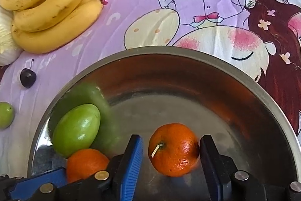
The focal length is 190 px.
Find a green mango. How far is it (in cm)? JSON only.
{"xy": [76, 130], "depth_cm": 14.5}
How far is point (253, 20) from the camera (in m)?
0.167
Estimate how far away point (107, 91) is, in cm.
17.1
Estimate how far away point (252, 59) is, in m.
0.152
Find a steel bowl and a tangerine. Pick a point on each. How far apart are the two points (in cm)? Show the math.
Steel bowl: at (271, 103), depth ≈ 10.9 cm
Tangerine: at (173, 149), depth ≈ 11.3 cm
Offset in the image plane ≈ 6.9 cm
Depth offset = 11.3 - 10.9 = 0.4 cm
Distance = √(offset in the image plane² + depth offset²) = √(6.9² + 0.4²) = 6.9 cm
